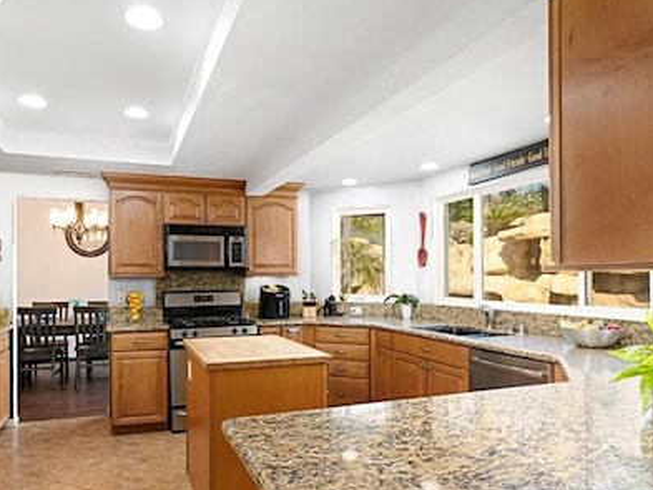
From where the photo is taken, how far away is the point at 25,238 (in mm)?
7303

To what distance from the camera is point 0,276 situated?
4239mm

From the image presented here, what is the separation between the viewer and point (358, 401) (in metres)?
4.54

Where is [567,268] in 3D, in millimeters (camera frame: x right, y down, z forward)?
(595, 61, 1272)

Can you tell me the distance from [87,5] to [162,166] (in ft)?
7.45

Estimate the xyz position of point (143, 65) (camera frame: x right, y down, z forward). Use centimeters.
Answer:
(-100, -97, 264)

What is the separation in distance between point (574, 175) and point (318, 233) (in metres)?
4.26

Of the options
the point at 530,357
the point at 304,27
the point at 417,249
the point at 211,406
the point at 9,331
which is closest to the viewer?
the point at 304,27

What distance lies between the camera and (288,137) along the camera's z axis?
345cm

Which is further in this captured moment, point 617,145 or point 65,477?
point 65,477

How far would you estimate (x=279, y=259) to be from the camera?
5.05 meters

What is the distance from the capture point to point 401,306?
496cm

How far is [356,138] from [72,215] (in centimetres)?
478

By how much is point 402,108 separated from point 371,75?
0.22 m

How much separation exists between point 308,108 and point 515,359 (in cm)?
191

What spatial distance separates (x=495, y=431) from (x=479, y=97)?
199cm

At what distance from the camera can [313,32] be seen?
1984 millimetres

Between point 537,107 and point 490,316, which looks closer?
point 537,107

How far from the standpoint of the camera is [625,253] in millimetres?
1137

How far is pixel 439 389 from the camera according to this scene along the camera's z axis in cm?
362

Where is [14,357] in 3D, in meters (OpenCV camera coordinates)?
(-2.84, 1.02, 4.20)

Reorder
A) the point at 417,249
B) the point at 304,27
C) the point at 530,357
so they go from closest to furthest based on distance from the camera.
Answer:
the point at 304,27, the point at 530,357, the point at 417,249

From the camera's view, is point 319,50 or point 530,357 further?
point 530,357
